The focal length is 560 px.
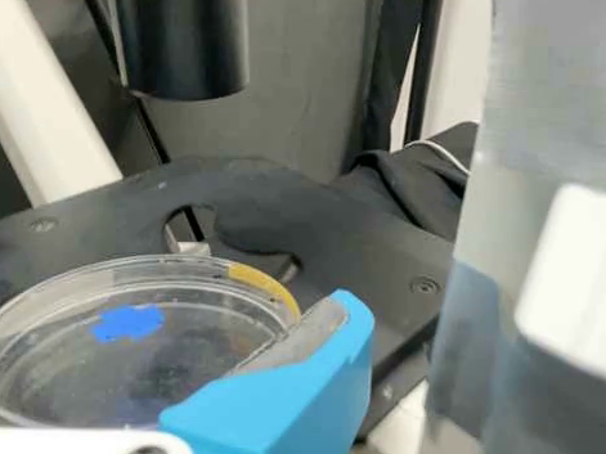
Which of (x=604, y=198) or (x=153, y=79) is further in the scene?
(x=153, y=79)

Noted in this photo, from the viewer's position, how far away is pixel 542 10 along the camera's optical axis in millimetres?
81

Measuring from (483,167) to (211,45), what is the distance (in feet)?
0.442

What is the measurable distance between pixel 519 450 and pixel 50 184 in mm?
277

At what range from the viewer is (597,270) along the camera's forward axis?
7.6 cm

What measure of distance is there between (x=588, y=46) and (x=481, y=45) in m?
0.853

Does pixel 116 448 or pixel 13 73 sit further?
pixel 13 73

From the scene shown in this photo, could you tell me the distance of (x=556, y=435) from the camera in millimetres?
107

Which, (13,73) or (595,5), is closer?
(595,5)

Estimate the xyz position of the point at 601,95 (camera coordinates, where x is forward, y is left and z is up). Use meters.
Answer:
(0.077, -0.041, 0.018)

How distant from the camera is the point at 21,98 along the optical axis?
32.5cm

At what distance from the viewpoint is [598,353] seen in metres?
0.076

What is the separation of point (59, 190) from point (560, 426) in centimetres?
27.9

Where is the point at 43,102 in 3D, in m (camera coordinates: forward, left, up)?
(0.327, 0.145, 0.069)

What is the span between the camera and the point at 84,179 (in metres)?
0.316

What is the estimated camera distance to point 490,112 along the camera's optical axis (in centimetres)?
9.6

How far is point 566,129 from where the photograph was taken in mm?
83

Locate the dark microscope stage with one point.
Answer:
(354,246)

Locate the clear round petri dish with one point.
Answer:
[45,387]
